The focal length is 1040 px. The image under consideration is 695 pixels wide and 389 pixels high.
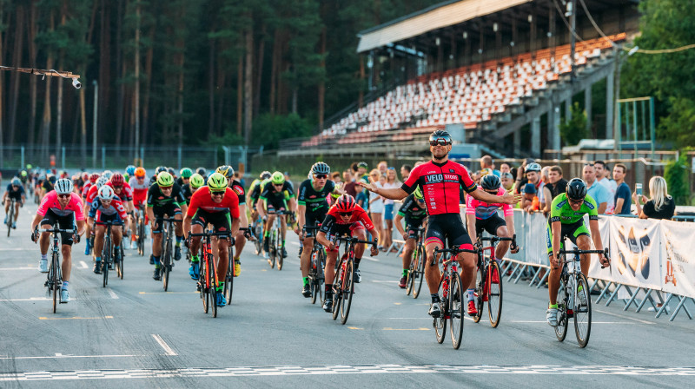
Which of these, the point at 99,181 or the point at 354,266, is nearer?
the point at 354,266

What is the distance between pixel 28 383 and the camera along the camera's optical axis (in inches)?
339

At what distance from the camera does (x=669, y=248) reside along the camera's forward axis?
1368 cm

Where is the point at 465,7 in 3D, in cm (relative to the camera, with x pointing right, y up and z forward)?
(628, 998, 5559)

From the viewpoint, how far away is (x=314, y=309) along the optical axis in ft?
46.0

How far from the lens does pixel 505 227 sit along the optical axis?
1376 centimetres

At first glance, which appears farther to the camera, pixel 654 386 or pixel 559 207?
pixel 559 207

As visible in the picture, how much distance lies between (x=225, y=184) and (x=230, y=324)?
1982 millimetres

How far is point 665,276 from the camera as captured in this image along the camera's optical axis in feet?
45.2

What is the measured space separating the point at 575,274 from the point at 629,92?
36.4 meters

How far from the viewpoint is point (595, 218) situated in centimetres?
1154

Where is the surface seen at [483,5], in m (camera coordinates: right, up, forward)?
(6.91, 9.60, 52.97)

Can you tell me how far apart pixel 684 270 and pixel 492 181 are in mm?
2731

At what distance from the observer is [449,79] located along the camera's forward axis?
60.8 m

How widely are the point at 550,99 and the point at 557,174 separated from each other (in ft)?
95.3

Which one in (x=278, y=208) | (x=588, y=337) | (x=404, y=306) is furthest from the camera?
(x=278, y=208)

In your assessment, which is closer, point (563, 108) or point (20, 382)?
point (20, 382)

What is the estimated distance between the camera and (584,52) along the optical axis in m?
47.9

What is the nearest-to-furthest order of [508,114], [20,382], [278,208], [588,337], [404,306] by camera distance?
[20,382] → [588,337] → [404,306] → [278,208] → [508,114]

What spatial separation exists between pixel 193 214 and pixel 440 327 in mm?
4003

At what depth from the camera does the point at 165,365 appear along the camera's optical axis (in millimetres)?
9531

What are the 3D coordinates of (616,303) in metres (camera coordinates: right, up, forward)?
(4.00, -1.62, 15.52)

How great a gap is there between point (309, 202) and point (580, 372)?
640 cm
